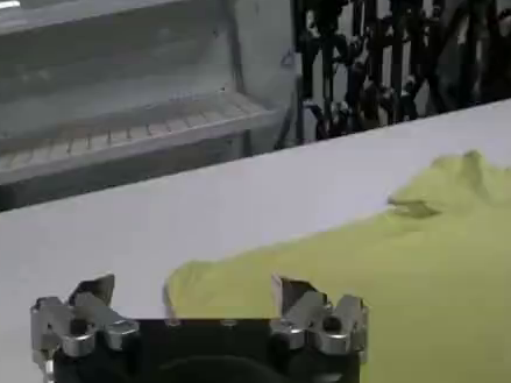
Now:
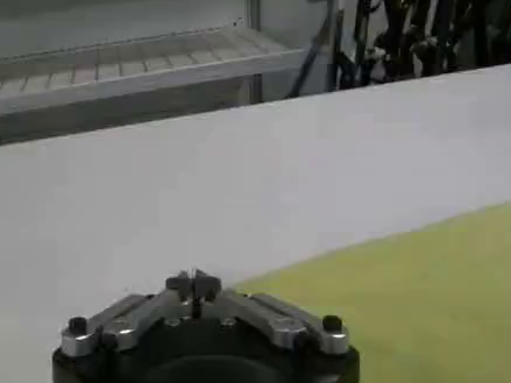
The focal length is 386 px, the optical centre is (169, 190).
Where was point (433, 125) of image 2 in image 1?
[343, 170]
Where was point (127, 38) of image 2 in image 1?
[133, 107]
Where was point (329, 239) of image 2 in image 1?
[257, 245]
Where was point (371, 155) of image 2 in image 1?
[296, 193]
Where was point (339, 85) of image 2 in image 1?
[315, 135]
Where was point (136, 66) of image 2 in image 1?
[141, 131]
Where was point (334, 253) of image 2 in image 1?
[258, 253]
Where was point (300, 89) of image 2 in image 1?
[286, 138]
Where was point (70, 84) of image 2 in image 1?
[87, 149]
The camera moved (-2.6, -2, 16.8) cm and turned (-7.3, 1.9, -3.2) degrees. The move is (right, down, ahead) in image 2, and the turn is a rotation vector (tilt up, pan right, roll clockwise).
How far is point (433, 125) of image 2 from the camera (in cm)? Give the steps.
Same point in image 1: (343, 170)
Lens distortion: small
Without the rotation = (343, 170) rotated by (7.3, -1.9, 3.2) degrees = (332, 130)
Disparity in x = 332 - 433 = -101 px
Pixels from centre = 332 - 169 = 163 px
Depth = (focal length * move right - pixels from centre * move ahead) / disparity = (386 * (-2.6) - 163 * 16.8) / (-101) = (-1003.6 - 2738.4) / (-101) = -3742 / (-101) = 37.0 cm
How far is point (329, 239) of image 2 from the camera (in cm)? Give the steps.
Same point in image 1: (257, 245)
Lens distortion: small
Without the rotation = (257, 245) rotated by (7.3, -1.9, 3.2) degrees = (241, 200)
Disparity in x = 241 - 329 = -88 px
Pixels from centre = 241 - 169 = 72 px
Depth = (focal length * move right - pixels from centre * move ahead) / disparity = (386 * (-2.6) - 72 * 16.8) / (-88) = (-1003.6 - 1209.6) / (-88) = -2213.2 / (-88) = 25.1 cm
